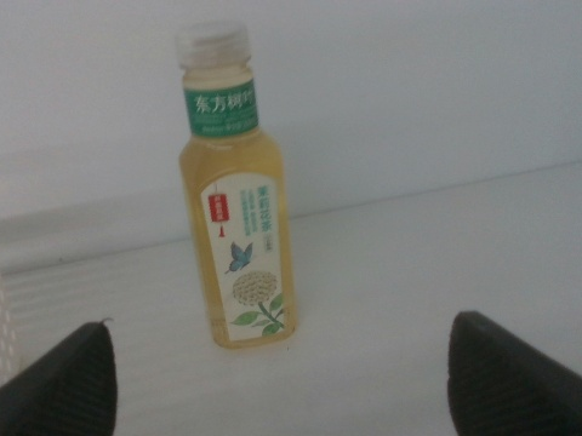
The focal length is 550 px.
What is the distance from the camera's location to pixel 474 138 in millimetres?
549

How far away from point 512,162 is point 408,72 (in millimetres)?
160

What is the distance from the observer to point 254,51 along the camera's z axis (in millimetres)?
454

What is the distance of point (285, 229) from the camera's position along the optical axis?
34.1 centimetres

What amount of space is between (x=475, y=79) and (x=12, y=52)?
39.7 cm

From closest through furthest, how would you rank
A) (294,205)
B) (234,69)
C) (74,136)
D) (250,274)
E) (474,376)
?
(474,376) < (234,69) < (250,274) < (74,136) < (294,205)

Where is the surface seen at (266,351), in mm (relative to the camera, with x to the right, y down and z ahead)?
(-17, 90, 367)

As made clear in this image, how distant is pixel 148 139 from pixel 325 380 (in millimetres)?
254

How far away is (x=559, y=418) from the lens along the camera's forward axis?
81 mm

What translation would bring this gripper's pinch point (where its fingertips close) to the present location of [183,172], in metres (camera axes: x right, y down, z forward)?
(-0.062, -0.058, 0.205)

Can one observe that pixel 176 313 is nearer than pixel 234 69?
No

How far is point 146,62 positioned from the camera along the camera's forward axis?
1.430ft

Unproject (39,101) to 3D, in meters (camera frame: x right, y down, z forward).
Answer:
(-0.199, -0.093, 0.428)

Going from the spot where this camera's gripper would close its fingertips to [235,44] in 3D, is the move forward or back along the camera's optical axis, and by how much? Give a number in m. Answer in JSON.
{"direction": "forward", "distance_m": 0.169}

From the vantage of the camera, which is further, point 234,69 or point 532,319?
point 532,319

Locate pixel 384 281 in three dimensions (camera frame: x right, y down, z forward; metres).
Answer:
(0.072, 0.049, 0.427)

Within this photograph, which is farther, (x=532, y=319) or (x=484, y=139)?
(x=484, y=139)

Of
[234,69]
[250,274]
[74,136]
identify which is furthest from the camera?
[74,136]

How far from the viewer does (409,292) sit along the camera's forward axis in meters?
0.414

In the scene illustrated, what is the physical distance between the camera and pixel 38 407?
3.22 inches

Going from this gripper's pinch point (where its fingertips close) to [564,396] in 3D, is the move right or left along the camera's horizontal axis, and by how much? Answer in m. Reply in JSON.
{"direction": "right", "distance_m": 0.043}

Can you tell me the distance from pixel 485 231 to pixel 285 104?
207 millimetres

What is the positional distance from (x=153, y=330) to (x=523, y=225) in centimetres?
32.6

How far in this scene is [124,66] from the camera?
0.433 metres

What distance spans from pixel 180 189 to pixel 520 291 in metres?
0.292

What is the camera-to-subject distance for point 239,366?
0.357 m

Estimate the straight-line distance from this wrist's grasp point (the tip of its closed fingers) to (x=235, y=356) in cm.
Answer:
25.6
